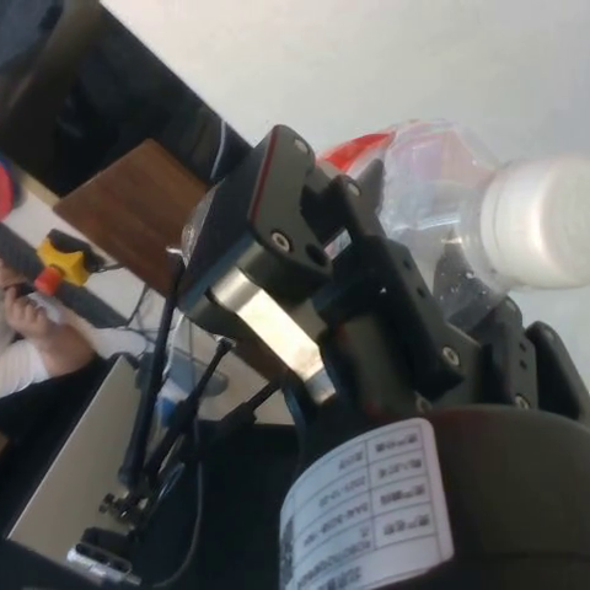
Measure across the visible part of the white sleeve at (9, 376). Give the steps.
Actual span ~ 10.7 cm
Endpoints: (1, 355), (16, 391)
Span in pixels = sqrt((16 - 1)**2 + (391 - 355)**2) = 39 px
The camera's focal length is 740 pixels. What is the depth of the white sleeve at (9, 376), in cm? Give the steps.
Distance from the camera = focal length * actual span / span in pixels = 740 * 10.7 / 39 = 203.0 cm
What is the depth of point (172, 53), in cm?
70.5
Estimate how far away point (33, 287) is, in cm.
172.7
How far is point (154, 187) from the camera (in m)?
1.019
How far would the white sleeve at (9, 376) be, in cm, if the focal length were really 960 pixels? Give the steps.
Distance from the camera = focal length * actual span / span in pixels = 960 * 10.7 / 39 = 263.4 cm
